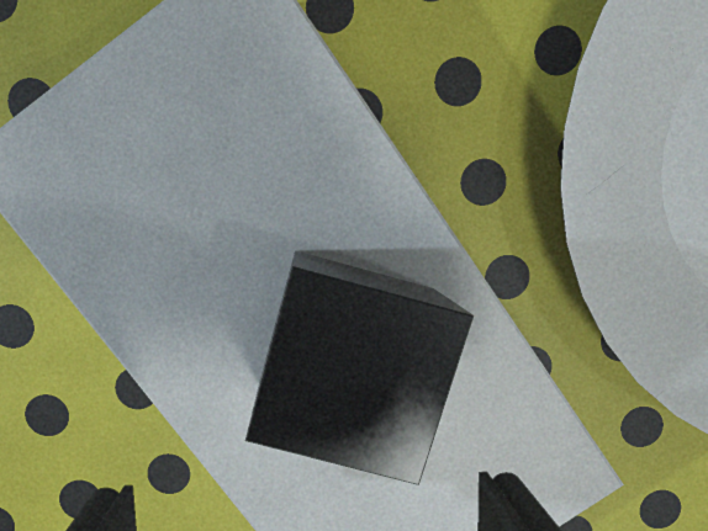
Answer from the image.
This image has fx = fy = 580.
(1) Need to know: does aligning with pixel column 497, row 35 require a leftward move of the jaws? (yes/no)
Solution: no
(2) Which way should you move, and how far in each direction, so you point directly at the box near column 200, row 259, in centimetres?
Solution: left by 2.4 centimetres, up by 4.3 centimetres
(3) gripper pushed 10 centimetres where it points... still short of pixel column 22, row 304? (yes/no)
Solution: no
